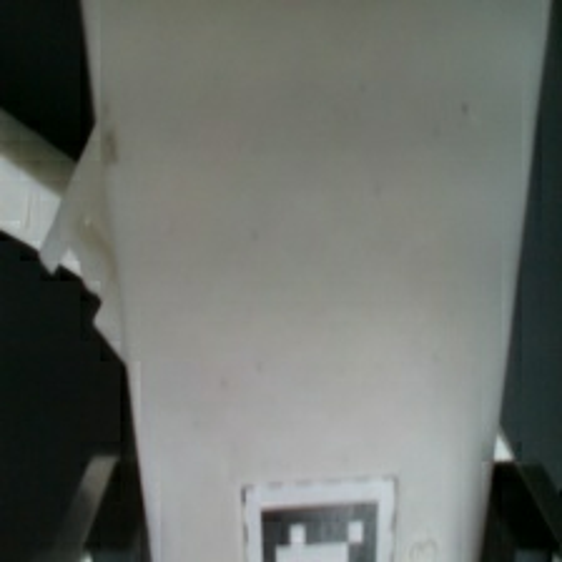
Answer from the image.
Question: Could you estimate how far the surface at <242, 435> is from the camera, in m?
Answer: approx. 0.063 m

